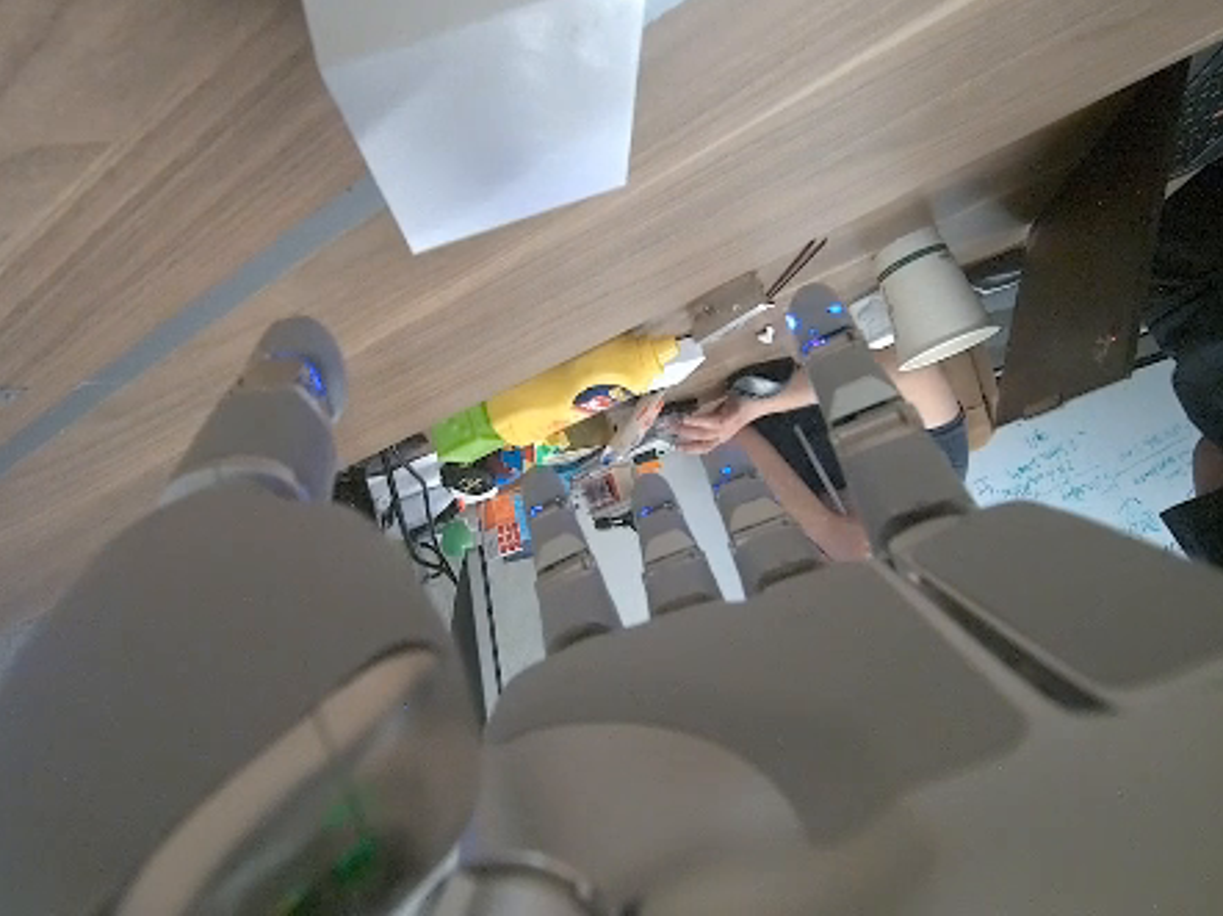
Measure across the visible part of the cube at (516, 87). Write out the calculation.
Actual size: about 6.9 cm
Opposite edges: (327, 87), (637, 87)
Size in pixels = 637 - 327 = 310 px
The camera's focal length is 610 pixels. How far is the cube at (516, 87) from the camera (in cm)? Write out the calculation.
Depth = focal length * actual size / size in pixels = 610 * 6.9 / 310 = 13.6 cm
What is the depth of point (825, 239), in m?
0.54
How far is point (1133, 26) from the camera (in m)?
0.31
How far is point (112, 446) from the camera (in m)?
0.39
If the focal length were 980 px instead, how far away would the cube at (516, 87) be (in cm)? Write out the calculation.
Depth = focal length * actual size / size in pixels = 980 * 6.9 / 310 = 21.8 cm
